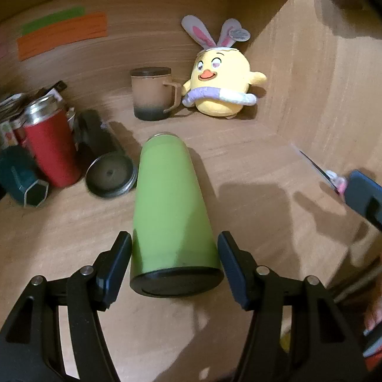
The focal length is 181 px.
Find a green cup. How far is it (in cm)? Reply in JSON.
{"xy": [173, 211], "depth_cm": 12.3}
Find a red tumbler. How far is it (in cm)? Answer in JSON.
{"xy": [51, 147], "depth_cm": 18.1}
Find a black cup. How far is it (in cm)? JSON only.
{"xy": [105, 164], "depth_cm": 19.1}
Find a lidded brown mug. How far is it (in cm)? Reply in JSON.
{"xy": [150, 94], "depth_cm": 33.4}
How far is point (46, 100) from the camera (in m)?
0.16
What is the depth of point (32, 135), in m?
0.16
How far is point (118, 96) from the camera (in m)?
0.39
